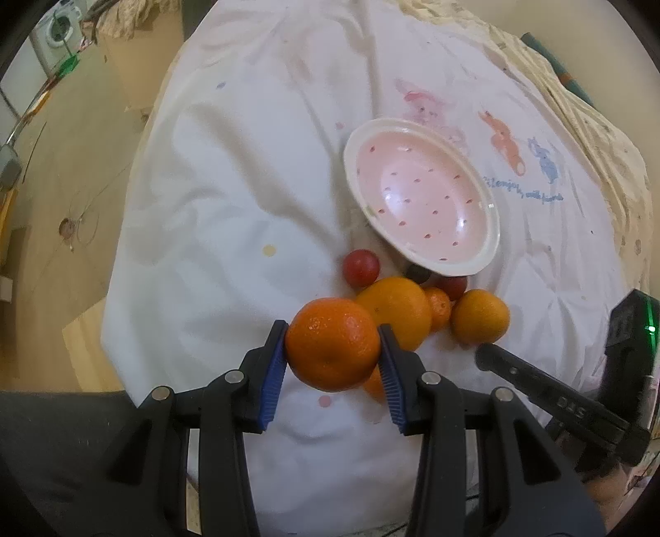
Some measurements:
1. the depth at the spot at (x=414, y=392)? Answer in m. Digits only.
0.073
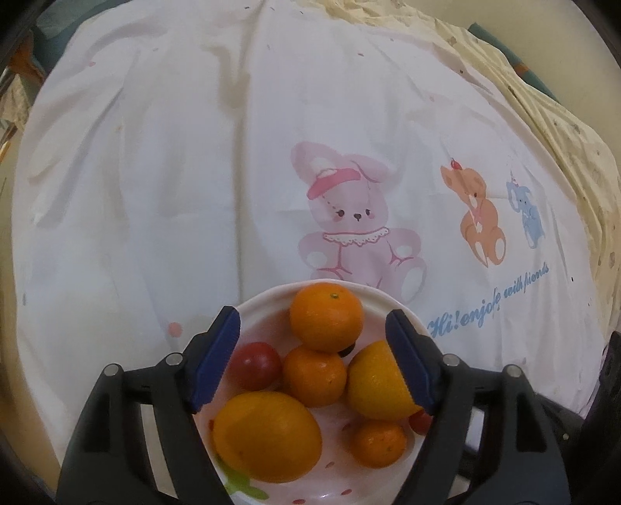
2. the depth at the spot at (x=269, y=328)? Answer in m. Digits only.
0.148
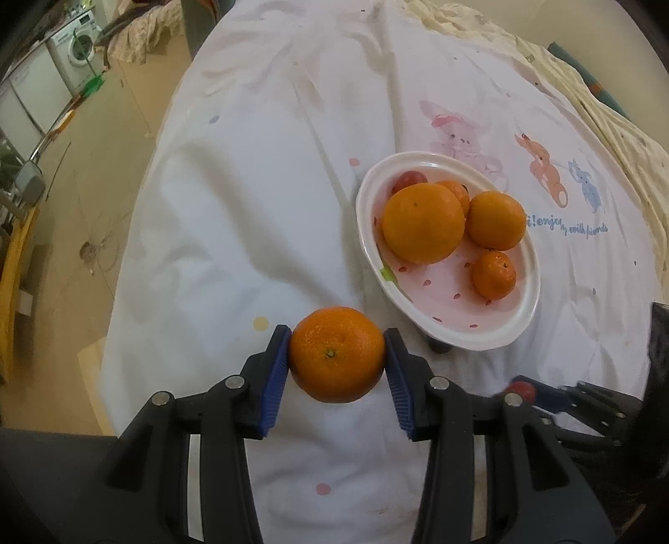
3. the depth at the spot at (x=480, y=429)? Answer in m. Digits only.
0.062
